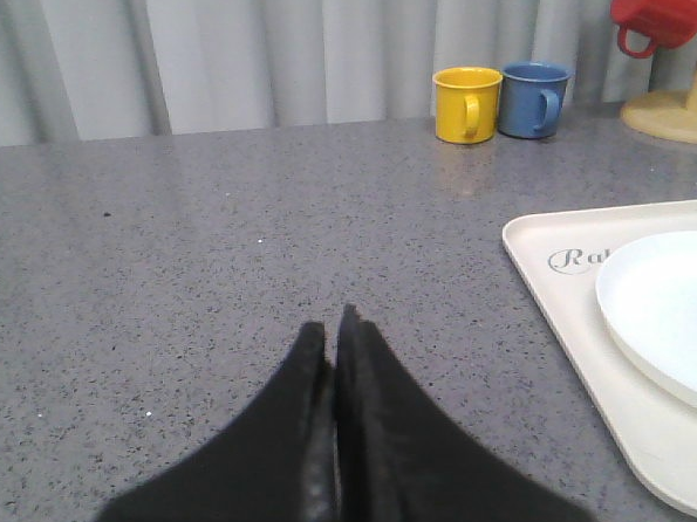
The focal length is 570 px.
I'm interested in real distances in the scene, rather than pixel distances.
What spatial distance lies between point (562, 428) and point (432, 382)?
0.073 metres

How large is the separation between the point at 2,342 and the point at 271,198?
0.256 meters

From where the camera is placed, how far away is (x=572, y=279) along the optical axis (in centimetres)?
41.9

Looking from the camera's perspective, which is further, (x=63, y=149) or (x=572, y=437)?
(x=63, y=149)

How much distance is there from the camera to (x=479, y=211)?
1.694 feet

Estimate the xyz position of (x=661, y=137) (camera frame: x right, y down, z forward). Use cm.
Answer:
(34.0, -13.5, 62.8)

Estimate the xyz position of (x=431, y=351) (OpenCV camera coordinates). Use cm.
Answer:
(5.2, 5.7, 36.5)

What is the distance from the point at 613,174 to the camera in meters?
0.563

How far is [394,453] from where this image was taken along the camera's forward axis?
0.072 m

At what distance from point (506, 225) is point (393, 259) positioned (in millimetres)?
96

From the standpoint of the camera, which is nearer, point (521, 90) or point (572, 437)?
point (572, 437)

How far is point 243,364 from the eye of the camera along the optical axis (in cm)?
36.4

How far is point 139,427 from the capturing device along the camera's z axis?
0.327 m

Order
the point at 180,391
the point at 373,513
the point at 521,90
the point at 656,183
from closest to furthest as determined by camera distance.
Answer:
the point at 373,513
the point at 180,391
the point at 656,183
the point at 521,90

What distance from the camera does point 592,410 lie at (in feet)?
1.054

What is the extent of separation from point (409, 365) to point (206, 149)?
1.401ft

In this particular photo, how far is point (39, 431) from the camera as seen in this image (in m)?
0.328

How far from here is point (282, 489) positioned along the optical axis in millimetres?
63

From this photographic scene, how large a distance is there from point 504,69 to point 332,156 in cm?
22.1

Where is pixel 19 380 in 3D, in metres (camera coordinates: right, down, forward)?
(-0.205, 0.075, 0.364)

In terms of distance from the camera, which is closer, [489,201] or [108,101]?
[489,201]

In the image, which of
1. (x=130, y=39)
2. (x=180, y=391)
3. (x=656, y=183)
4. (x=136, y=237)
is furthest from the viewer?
(x=130, y=39)
